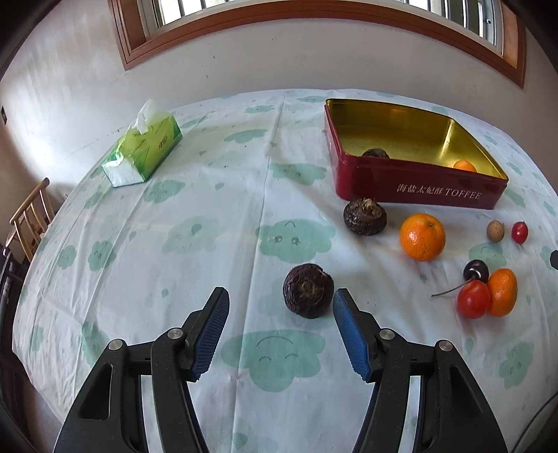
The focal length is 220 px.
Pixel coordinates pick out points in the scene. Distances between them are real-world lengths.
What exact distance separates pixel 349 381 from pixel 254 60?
744mm

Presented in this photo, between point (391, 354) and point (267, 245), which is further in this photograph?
point (267, 245)

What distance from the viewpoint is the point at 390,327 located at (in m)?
0.129

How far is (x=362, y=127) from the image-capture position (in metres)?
0.299

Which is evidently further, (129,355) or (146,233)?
(146,233)

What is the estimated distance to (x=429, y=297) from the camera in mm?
136

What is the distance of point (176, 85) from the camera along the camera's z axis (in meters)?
0.553

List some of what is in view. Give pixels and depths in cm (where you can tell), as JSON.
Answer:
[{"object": "cherry", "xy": [476, 271]}, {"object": "dark water chestnut", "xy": [308, 296]}, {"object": "green tissue box", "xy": [143, 149], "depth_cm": 25.8}, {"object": "orange", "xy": [465, 165]}, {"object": "wooden chair", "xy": [31, 216]}, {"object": "small tomato", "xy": [519, 231]}]

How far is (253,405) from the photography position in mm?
108

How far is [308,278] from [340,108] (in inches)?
10.86

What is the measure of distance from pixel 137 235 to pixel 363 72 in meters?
0.697

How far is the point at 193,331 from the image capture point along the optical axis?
7.6 centimetres

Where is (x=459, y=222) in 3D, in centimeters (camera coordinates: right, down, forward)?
(19.5, -1.5, 17.4)

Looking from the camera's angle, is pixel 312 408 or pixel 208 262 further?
pixel 208 262

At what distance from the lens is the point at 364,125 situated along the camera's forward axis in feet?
0.973

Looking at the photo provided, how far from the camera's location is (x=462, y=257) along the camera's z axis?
0.493 feet

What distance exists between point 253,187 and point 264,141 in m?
0.106

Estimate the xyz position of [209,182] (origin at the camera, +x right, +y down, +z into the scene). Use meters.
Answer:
(-0.087, -0.066, 0.248)
